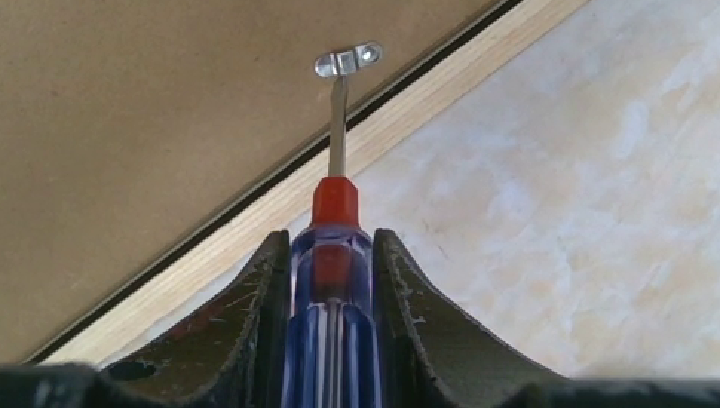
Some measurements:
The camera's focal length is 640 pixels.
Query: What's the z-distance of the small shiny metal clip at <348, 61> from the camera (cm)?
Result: That's 21.2 centimetres.
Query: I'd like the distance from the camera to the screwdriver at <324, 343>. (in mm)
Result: Roughly 125 millimetres from the viewpoint.
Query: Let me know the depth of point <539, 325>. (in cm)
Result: It's roughly 30.3 centimetres from the lens.
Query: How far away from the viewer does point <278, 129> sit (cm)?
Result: Somewhere near 21.9 centimetres.
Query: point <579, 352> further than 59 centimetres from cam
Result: No.
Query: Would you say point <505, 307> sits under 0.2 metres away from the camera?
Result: No.
